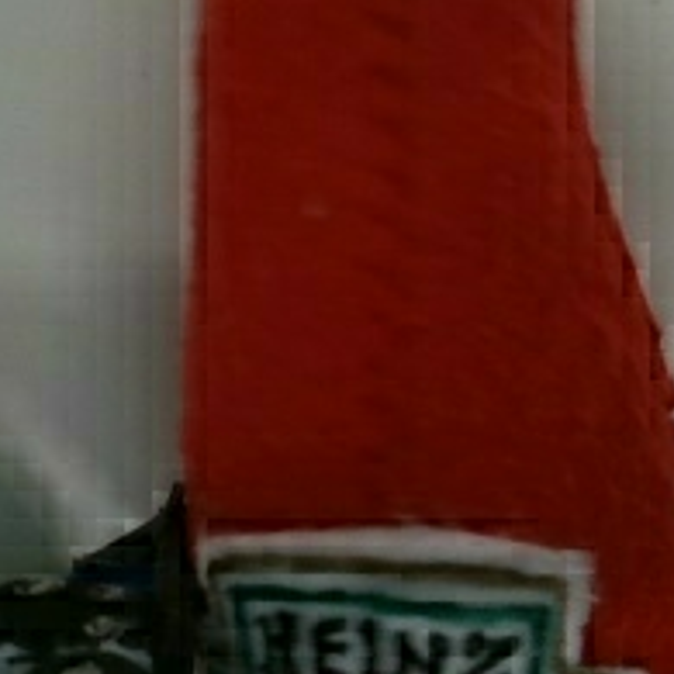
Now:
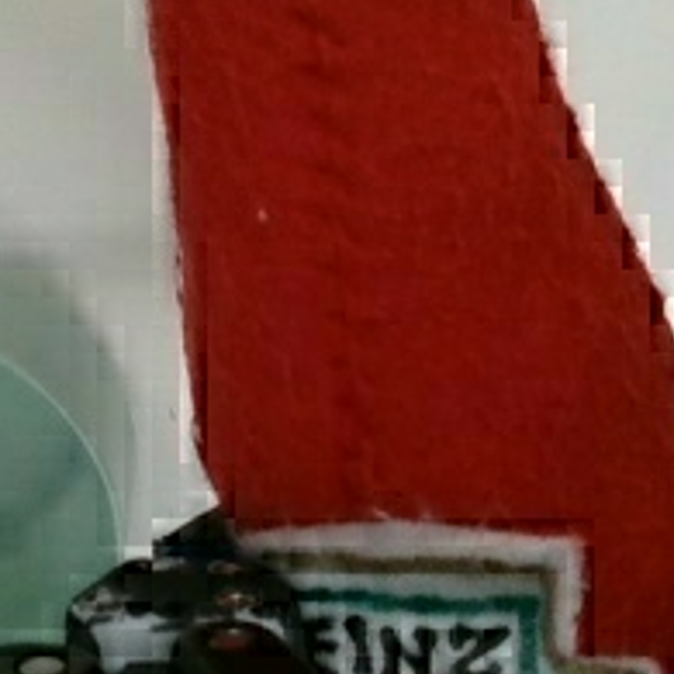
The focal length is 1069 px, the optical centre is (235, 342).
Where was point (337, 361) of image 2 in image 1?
moved
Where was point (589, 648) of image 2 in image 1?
moved
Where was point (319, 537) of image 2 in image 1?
moved
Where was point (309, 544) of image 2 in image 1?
moved
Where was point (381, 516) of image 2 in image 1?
moved
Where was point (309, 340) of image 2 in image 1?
moved
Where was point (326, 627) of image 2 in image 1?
moved
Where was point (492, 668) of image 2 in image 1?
moved
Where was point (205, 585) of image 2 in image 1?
on the gripper
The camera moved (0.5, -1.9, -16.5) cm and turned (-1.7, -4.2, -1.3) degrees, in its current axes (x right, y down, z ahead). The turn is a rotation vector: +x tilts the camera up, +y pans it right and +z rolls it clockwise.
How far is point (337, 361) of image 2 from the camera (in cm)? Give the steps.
In image 1: it moved, so can't triangulate
Depth by eye ≈ 12.6 cm
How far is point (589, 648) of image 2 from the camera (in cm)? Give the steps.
In image 1: it moved, so can't triangulate
Depth by eye ≈ 12.7 cm
